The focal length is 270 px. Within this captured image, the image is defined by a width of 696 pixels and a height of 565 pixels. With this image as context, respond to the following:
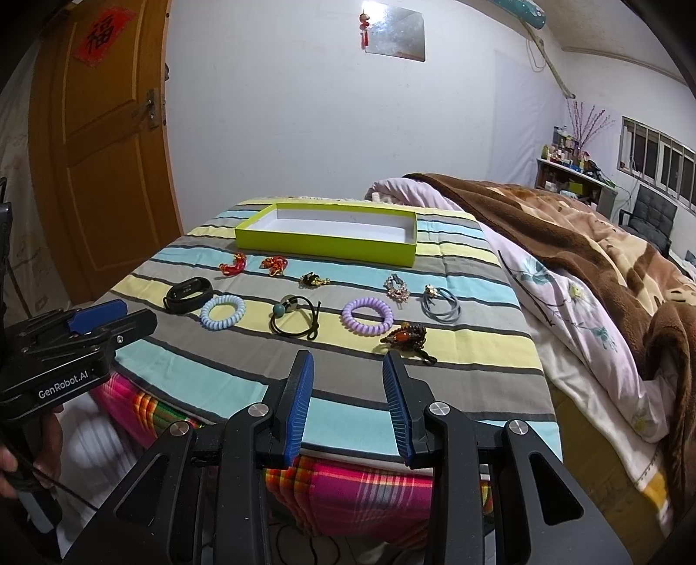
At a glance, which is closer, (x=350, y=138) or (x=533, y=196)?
(x=533, y=196)

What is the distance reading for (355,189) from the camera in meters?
1.51

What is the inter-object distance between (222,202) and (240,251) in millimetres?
1152

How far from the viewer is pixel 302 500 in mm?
138

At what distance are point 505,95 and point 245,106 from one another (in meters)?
1.81

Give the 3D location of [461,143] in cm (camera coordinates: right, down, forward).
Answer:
(78.6, -101.0, 149.6)

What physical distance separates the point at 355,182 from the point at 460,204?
91.3cm

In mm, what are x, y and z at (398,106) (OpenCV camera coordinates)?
(307, -1083, 1270)

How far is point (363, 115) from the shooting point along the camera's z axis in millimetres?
1261

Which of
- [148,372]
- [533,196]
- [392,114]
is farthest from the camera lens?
[392,114]

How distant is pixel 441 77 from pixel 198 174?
1.57 m

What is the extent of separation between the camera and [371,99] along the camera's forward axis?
1.21 meters

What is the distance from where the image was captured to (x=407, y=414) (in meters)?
0.08

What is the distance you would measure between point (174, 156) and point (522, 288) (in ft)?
5.25

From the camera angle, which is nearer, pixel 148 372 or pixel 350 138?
pixel 148 372

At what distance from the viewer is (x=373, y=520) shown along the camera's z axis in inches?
5.30

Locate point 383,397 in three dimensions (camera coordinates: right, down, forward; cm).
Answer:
(2.9, 8.1, 19.2)

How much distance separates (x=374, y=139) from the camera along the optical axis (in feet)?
4.46

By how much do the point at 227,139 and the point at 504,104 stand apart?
192.4 cm

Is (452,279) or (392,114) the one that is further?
(392,114)

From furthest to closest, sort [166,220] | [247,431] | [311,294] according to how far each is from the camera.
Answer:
[166,220], [311,294], [247,431]

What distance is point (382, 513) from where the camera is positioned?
129 mm

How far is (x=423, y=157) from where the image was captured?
1.50 meters
